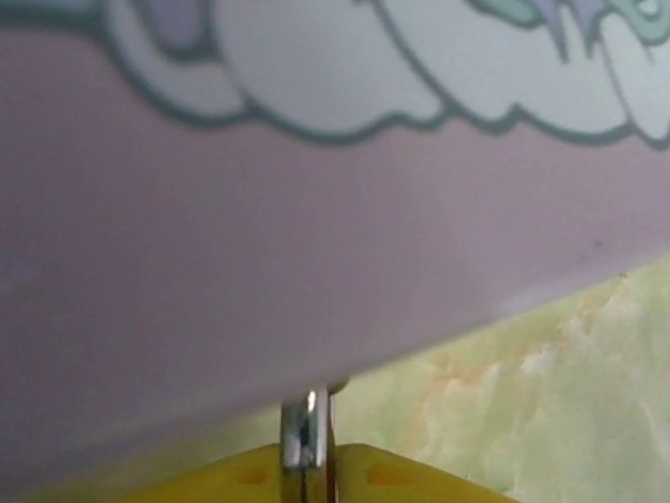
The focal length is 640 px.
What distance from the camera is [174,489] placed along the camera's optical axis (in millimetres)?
74

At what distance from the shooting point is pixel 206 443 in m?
0.102

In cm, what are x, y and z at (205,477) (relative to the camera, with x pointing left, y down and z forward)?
(1.6, 2.7, 7.7)

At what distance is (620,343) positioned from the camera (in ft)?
0.658

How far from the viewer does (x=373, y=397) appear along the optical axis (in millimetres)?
128

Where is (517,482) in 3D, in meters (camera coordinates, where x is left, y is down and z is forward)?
(-0.043, 0.055, 0.155)

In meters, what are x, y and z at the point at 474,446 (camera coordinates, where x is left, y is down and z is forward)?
(-0.031, 0.044, 0.146)

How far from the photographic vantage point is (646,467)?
0.198 m

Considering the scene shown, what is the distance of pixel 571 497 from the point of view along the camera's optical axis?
0.554 feet

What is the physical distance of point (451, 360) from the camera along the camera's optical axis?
146 millimetres

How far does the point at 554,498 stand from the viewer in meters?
0.164

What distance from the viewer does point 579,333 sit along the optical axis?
0.605 feet
